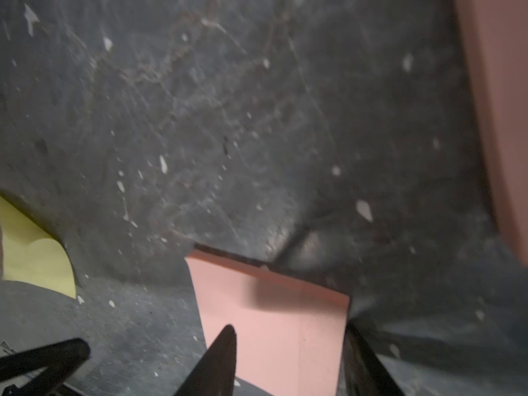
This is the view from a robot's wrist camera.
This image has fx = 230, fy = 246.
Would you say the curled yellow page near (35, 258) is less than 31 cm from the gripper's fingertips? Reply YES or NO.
YES
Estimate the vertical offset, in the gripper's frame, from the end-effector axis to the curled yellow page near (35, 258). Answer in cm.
2.7 cm down
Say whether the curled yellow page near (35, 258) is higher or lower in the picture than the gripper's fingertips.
Higher
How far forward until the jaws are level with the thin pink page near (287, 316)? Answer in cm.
Around 1.0 cm
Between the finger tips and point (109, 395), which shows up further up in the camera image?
The finger tips
